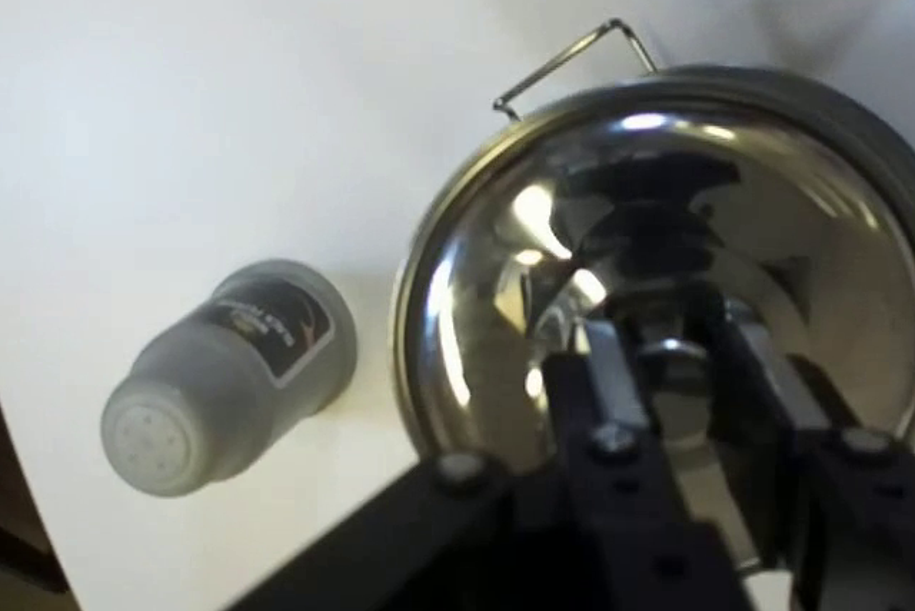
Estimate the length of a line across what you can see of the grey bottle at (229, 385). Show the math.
Actual span ≈ 3.7 cm
Opposite edges: (179, 321), (274, 441)
Apparent span = √((274 - 179)² + (441 - 321)²) = 153 px
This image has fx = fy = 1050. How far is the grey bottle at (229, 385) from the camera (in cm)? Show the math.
Distance from the camera = focal length × actual span / apparent span = 1050 × 3.7 / 153 = 25.4 cm
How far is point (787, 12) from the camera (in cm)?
24.2
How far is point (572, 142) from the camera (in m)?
0.169
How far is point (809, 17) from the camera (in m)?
0.241
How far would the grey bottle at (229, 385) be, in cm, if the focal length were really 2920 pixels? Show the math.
Distance from the camera = focal length × actual span / apparent span = 2920 × 3.7 / 153 = 70.6 cm
